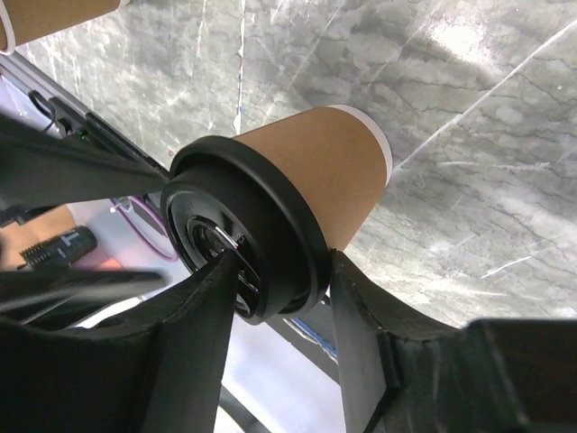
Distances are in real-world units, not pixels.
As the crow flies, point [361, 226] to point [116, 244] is 0.633 m.
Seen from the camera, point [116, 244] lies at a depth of 0.719 m.
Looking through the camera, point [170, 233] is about 0.165 m away.
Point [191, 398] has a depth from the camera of 0.087 m.
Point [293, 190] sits 0.127 m from the camera.
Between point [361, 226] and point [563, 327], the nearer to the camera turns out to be point [563, 327].
